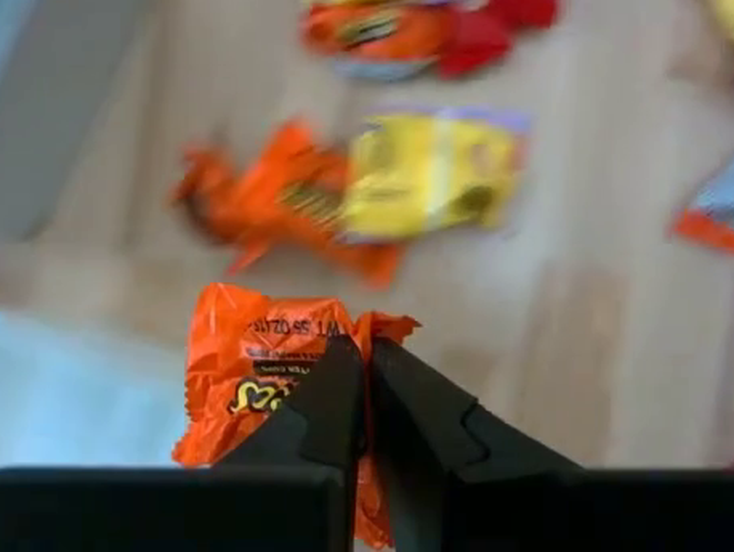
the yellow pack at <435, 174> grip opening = 8.1 cm.
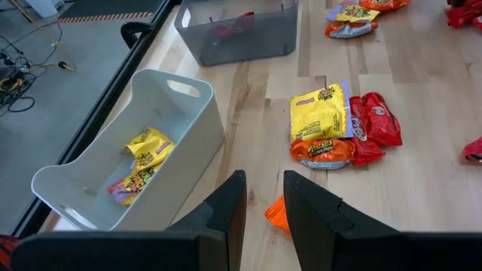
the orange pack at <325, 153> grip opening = 3.2 cm.
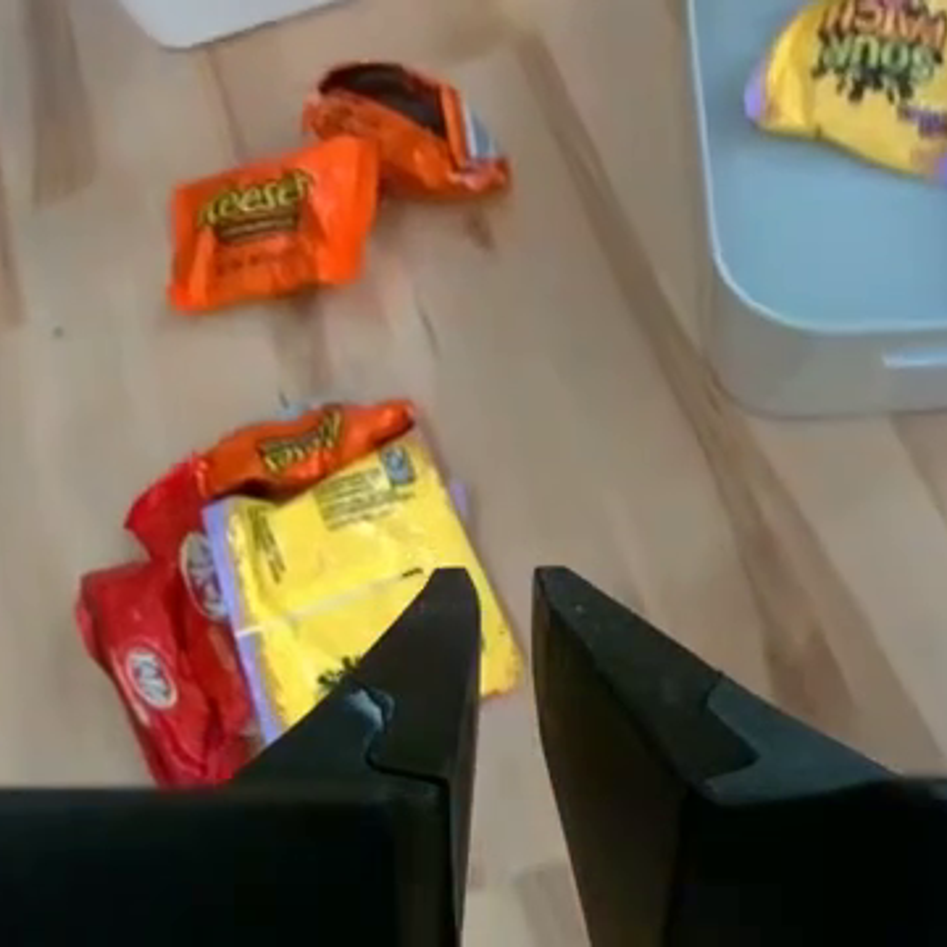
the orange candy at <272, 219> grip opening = 4.6 cm.
